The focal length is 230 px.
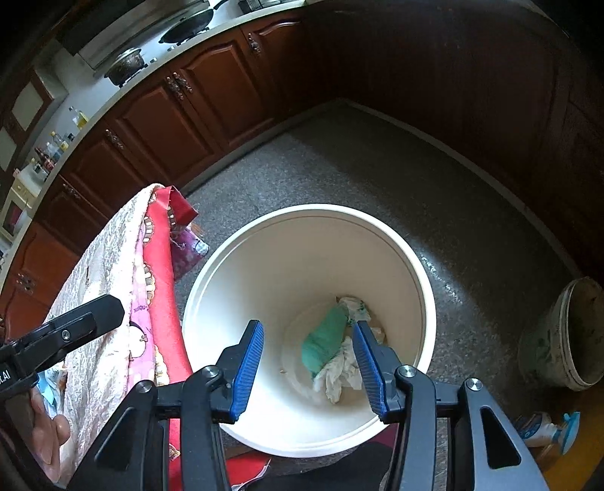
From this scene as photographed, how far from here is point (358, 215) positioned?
0.254m

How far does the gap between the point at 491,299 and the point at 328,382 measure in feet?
1.803

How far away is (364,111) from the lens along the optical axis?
114.1 cm

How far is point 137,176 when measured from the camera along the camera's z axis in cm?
97.3

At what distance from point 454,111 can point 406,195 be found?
0.428 metres

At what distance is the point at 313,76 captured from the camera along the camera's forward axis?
102.4 centimetres

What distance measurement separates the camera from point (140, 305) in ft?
0.615

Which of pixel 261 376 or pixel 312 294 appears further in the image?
pixel 312 294

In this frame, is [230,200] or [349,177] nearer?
[349,177]

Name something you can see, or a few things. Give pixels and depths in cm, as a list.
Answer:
- speckled grey floor (378, 162): 91.1 cm
- round white plastic bin (400, 242): 22.5 cm
- crumpled green wrapper (325, 346): 40.7 cm

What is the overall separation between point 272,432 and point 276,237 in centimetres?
23.6

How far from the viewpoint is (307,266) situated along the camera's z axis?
1.169 feet

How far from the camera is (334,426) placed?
21.7 centimetres

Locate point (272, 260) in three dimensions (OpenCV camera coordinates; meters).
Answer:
(-0.042, -0.010, 0.332)

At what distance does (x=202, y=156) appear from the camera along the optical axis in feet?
3.678

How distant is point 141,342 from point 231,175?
4.027ft

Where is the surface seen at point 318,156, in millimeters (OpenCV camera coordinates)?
(76, -538, 1046)

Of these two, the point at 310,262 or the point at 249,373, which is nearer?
the point at 249,373
